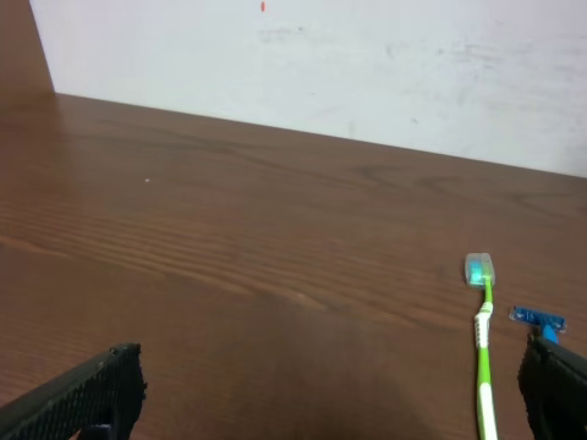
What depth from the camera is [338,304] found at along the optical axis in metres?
0.323

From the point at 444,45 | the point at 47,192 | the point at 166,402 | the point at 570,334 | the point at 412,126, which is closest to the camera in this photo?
the point at 166,402

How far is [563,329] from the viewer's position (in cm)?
30.1

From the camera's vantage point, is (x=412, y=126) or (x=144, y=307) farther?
(x=412, y=126)

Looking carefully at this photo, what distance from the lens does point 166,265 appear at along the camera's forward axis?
0.355 meters

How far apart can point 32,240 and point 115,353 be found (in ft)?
1.151

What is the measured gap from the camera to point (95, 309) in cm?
31.0

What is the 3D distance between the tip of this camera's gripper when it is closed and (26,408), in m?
0.057

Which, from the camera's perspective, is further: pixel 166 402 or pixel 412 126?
pixel 412 126

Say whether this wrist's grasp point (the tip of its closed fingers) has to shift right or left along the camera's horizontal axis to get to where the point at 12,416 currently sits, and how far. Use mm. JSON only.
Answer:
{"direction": "left", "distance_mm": 49}

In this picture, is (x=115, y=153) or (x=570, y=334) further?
(x=115, y=153)

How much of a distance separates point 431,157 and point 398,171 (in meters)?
0.084

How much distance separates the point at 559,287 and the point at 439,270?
11.3cm

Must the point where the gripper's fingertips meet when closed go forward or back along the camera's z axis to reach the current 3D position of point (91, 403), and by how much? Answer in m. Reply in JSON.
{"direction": "back", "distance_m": 0.017}

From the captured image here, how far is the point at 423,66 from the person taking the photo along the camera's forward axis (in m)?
0.527

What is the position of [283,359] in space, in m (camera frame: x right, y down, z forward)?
(-0.007, 0.098, 0.278)

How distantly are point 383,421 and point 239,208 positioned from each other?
265 mm

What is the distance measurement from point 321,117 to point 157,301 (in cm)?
38.9

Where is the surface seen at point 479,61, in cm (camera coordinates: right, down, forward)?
(24.7, -21.0, 50.5)

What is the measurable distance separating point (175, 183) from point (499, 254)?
36.5 centimetres

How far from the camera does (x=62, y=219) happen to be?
0.405 meters

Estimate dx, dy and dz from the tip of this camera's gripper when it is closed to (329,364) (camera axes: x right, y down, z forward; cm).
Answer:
(1.9, 6.7, 18.1)

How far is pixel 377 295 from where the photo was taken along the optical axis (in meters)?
0.334

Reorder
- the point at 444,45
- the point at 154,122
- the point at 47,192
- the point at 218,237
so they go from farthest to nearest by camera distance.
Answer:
the point at 154,122
the point at 444,45
the point at 47,192
the point at 218,237

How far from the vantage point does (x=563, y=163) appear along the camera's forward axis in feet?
1.797

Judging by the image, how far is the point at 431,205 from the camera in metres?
0.460

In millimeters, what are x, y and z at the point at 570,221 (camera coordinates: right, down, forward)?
(332, 2, 448)
